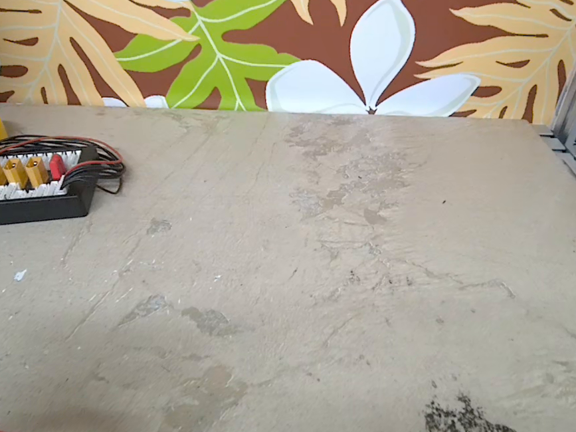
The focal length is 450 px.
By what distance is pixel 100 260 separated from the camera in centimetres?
29.7

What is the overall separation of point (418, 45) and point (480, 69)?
2.86 inches

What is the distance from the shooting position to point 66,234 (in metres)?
0.316

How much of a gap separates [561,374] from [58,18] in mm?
509

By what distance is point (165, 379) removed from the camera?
23.1 centimetres

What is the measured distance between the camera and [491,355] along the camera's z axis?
239 mm

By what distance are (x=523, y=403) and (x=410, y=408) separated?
0.059 metres

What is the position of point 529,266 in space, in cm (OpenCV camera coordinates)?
(16.4, 3.2, 29.1)

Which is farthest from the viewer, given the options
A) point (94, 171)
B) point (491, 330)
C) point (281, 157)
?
point (281, 157)

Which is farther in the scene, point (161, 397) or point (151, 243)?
point (151, 243)

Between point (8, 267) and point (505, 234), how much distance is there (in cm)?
33.4

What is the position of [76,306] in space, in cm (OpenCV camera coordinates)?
(-12.1, 4.9, 26.8)

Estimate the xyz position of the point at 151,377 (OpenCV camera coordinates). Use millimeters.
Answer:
(-68, 77, 232)

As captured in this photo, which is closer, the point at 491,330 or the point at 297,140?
the point at 491,330

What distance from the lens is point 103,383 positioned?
9.04 inches

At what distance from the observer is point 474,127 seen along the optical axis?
0.442 m

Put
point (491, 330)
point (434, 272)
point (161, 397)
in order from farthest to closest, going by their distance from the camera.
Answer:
point (434, 272)
point (491, 330)
point (161, 397)

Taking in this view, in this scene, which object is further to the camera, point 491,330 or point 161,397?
point 491,330

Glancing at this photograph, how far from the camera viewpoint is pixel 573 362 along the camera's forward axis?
235mm

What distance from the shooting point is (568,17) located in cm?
42.9

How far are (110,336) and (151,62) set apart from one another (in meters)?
0.314

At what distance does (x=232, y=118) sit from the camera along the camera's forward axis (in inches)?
17.82

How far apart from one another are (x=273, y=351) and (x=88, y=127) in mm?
298
